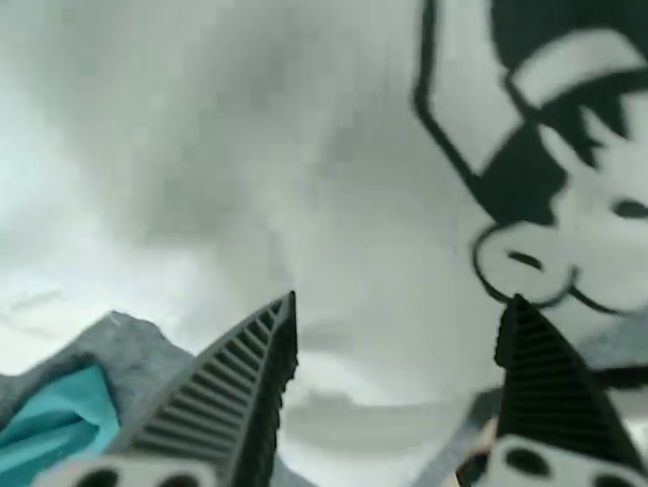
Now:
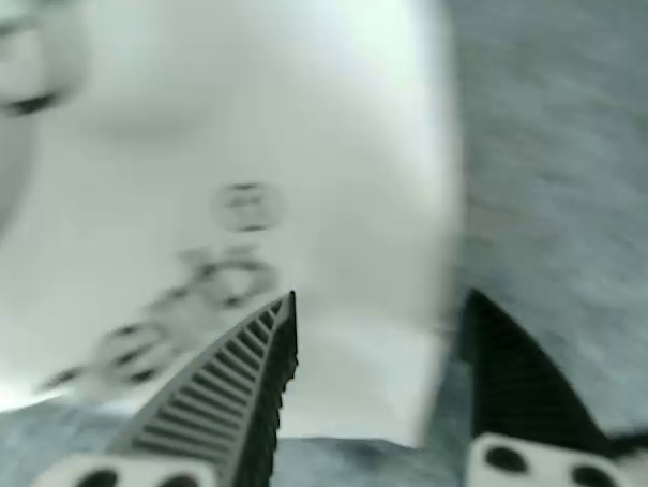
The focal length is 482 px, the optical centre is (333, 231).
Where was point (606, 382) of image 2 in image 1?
[641, 312]
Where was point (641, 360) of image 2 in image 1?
out of view
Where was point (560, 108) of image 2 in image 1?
out of view
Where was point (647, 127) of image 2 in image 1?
out of view
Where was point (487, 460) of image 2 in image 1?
on the gripper
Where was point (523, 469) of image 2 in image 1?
on the gripper
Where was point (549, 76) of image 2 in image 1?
out of view
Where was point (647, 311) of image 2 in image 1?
out of view
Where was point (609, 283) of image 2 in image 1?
out of view
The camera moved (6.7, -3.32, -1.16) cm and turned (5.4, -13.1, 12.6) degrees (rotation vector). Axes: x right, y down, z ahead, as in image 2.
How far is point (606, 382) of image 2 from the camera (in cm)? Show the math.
Match in image 1: (641, 312)
Lens distortion: small
Corrected for the turn = (641, 312) rotated by (-5.4, 13.1, -12.6) degrees = (853, 282)
Disparity in x = 853 - 606 = 247 px
Pixels from centre = 853 - 333 = 520 px
Depth = (focal length * move right - pixels from centre * move ahead) / disparity = (482 * 6.7 - 520 * (-1.16)) / 247 = (3229.4 - (-603.2)) / 247 = 3832.6 / 247 = 15.5 cm
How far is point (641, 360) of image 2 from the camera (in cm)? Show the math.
Match in image 1: out of view, so can't triangulate
Depth by eye: about 15.3 cm
